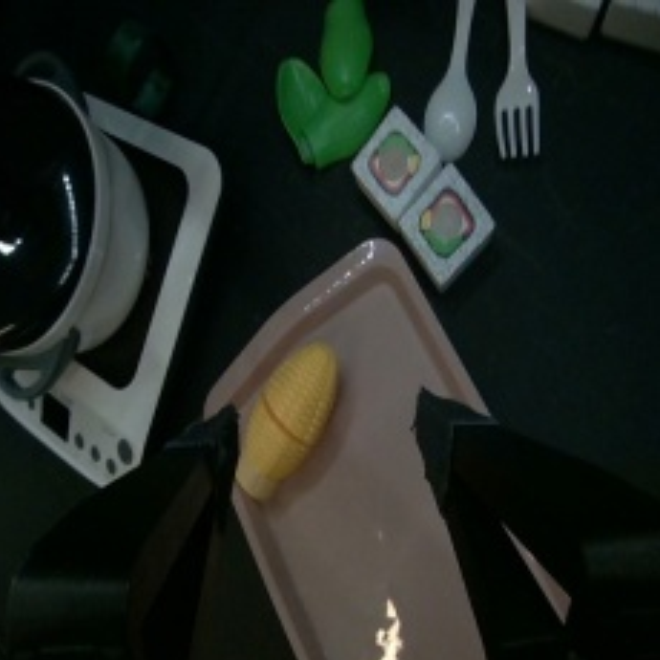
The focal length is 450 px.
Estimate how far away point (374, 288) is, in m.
0.270
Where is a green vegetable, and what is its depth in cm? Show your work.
Pixel: (337, 87)
Edges: (322, 50), (371, 50)
Apparent span = 371 - 322 = 49 px
Physical span ~ 3.0 cm
Depth = focal length * physical span / apparent span = 450 * 3.0 / 49 = 27.6 cm
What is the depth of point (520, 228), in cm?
24.8
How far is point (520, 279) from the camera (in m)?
0.246
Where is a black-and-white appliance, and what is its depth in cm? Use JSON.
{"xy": [193, 213], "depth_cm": 27.5}
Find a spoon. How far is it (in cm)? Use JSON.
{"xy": [457, 87], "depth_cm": 25.9}
